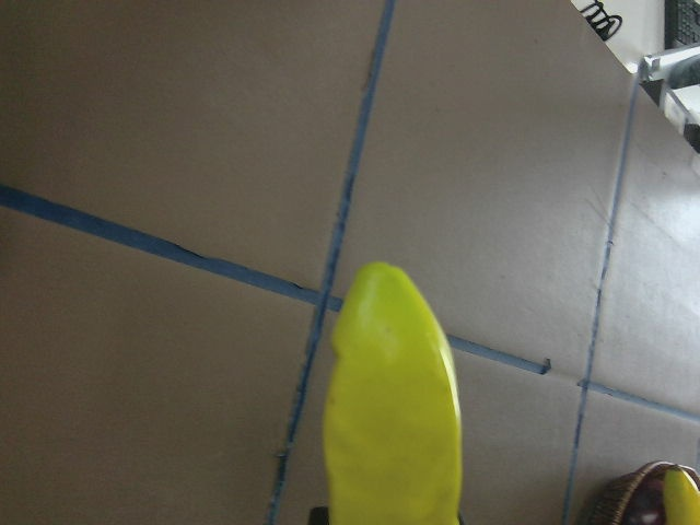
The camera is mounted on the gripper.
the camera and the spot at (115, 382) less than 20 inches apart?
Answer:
Yes.
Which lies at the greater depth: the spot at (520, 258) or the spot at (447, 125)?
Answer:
spot at (520, 258)
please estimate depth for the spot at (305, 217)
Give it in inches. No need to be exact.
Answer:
14
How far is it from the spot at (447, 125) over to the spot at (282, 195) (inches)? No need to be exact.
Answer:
7
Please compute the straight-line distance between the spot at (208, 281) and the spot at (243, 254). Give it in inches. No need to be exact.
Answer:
1
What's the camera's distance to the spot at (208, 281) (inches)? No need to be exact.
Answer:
13
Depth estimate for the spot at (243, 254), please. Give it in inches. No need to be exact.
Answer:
13
